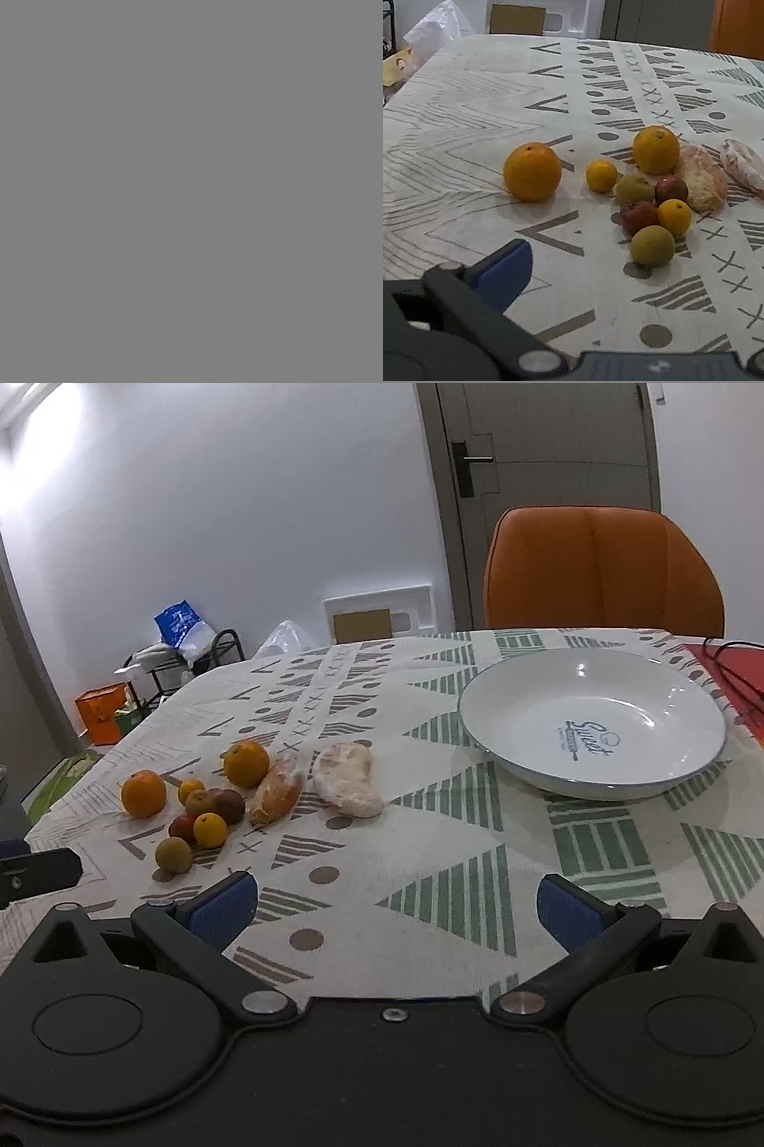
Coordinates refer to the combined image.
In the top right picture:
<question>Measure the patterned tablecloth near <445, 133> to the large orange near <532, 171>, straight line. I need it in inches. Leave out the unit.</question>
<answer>4</answer>
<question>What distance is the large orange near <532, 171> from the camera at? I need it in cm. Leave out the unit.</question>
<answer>27</answer>
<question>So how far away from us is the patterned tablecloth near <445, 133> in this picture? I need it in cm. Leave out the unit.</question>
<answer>34</answer>
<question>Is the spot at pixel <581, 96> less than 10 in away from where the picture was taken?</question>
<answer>No</answer>
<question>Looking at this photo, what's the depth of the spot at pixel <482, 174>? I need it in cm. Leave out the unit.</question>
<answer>30</answer>
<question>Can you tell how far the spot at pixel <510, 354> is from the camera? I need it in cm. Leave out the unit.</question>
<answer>7</answer>
